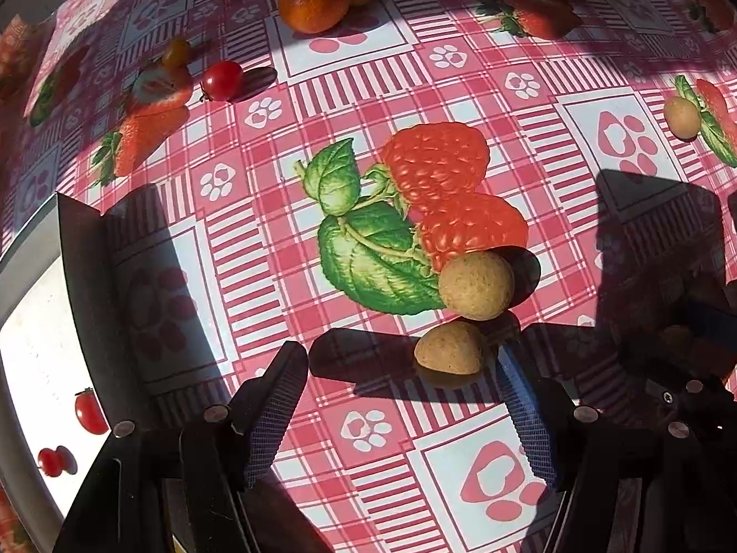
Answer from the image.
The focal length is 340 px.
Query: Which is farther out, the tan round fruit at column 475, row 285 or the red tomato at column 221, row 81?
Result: That's the red tomato.
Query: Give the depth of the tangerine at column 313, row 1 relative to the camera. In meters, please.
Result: Close to 0.128 m.
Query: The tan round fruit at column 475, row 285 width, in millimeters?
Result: Approximately 26 mm.
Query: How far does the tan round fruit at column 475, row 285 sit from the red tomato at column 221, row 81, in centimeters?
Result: About 14.7 cm.
